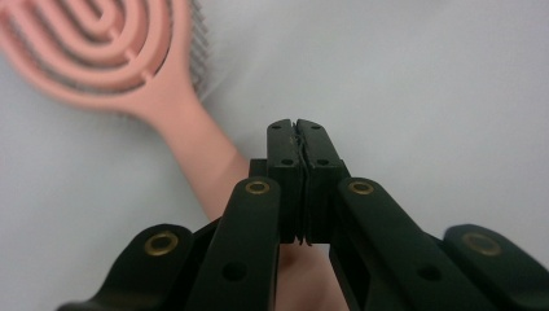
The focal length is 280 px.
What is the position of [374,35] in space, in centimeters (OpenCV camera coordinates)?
(4.9, -5.9, 13.7)

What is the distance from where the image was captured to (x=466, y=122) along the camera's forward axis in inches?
5.08

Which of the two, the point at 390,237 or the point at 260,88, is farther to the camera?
the point at 260,88

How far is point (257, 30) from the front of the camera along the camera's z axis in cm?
13.9

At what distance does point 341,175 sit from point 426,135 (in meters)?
0.07

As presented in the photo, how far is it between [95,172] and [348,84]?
0.13 metres

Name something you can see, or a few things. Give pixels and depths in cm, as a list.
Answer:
- brush handle (207, 161): 10.6 cm

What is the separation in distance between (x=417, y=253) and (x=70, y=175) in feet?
0.48

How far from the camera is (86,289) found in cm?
12.2

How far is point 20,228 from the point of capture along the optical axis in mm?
127

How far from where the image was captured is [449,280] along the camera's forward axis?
0.159ft

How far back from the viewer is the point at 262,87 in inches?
5.30

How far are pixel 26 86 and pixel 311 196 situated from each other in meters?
0.15

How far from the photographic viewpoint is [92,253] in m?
0.12

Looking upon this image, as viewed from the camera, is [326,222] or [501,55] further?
[501,55]

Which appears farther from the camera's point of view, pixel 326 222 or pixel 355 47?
pixel 355 47

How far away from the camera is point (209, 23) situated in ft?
0.46

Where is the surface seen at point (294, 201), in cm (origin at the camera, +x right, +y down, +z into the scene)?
(0.6, 1.4, 8.4)
